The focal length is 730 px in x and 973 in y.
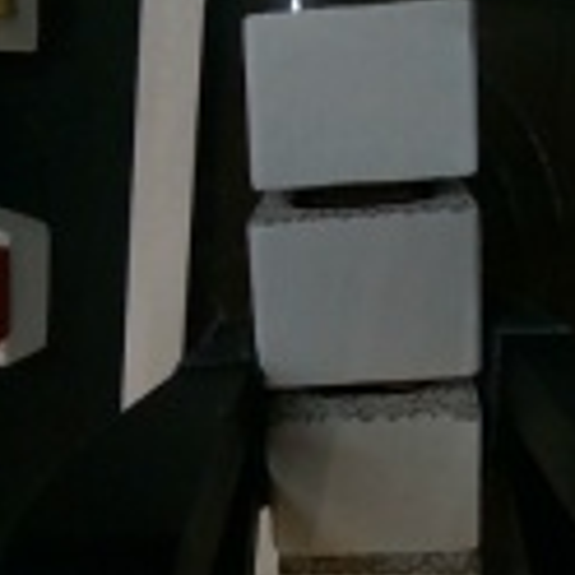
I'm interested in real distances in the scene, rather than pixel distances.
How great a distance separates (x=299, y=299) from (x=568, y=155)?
0.090m

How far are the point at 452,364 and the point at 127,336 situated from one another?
0.129 m

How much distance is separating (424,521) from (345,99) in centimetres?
5.3

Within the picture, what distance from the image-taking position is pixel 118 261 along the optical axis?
256 mm

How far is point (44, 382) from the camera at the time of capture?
0.916ft

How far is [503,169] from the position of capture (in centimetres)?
17.9

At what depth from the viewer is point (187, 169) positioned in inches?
8.04

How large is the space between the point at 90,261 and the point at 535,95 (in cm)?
15.9

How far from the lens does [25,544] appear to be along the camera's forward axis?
7.8 centimetres

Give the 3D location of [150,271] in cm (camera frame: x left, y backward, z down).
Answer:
(3.9, -21.4, -0.4)

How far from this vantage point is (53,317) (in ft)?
0.894

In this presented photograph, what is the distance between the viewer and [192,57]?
0.198m

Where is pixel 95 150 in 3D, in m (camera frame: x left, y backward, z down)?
(0.066, -0.253, -0.035)

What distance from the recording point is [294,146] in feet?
0.368

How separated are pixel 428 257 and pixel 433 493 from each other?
0.097ft

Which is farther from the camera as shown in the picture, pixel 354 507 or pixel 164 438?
pixel 354 507

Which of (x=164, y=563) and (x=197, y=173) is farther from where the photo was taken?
(x=197, y=173)

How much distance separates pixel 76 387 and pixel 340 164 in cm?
18.6

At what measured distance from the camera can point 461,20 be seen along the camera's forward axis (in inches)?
4.14

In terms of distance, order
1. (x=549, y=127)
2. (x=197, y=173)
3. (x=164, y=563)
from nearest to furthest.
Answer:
(x=164, y=563) → (x=549, y=127) → (x=197, y=173)

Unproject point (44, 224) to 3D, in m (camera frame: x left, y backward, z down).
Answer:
(0.088, -0.267, -0.017)

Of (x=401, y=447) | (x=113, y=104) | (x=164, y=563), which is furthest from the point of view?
(x=113, y=104)
